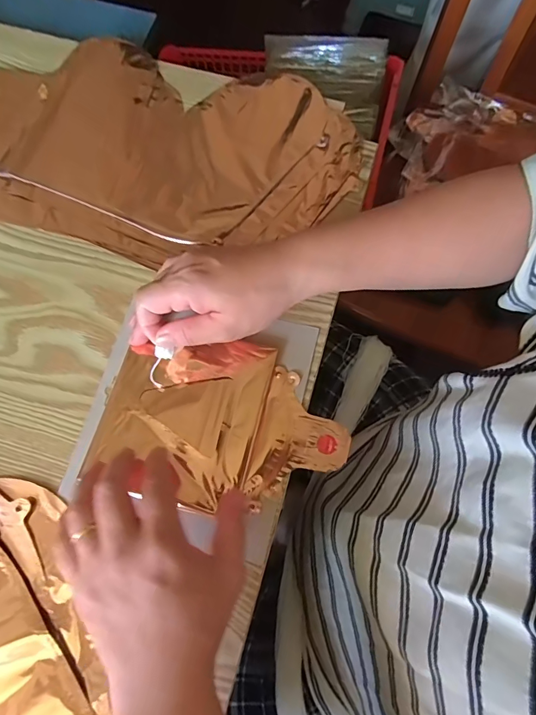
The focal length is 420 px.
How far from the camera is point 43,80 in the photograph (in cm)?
44.4

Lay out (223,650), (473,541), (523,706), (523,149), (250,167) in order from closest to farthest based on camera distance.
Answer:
(523,706)
(473,541)
(223,650)
(250,167)
(523,149)

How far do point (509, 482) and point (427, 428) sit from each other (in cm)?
10.8

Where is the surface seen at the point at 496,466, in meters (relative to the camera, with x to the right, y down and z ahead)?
(0.133, 0.065, 0.249)

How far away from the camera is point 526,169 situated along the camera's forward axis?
1.010 ft

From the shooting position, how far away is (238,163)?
412 mm

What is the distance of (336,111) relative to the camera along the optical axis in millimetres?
444

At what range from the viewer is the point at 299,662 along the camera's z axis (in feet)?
1.403

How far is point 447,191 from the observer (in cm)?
30.5

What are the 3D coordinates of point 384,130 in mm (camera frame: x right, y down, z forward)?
(203, -394, 774)

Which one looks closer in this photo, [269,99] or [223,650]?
[223,650]

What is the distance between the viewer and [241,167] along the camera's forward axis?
410 mm

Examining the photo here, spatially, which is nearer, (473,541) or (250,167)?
(473,541)

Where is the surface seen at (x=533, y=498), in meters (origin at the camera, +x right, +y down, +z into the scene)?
(0.136, 0.073, 0.218)

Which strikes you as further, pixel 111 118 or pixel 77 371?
pixel 111 118

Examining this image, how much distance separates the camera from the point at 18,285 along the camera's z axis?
1.208 ft

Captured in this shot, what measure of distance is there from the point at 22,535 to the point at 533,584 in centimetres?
32.5

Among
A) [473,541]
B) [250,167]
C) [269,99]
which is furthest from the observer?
[269,99]

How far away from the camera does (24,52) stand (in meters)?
0.460

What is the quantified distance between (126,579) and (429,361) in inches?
22.28

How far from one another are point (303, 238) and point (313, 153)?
16.6cm

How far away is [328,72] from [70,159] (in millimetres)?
550

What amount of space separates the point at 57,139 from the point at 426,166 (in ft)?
1.988
